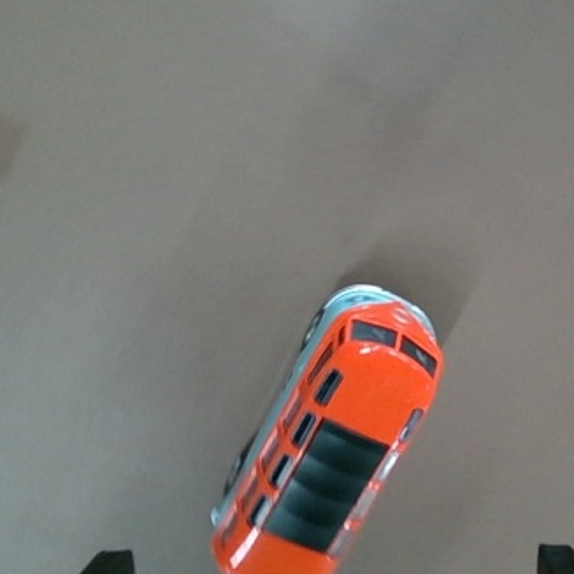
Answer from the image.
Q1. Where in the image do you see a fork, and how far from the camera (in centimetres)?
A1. Can't see any fork

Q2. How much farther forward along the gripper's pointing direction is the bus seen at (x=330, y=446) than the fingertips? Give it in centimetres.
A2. 7.8 centimeters

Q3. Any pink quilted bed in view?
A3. No

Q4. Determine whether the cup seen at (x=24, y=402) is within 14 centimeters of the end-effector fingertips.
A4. Cup not found

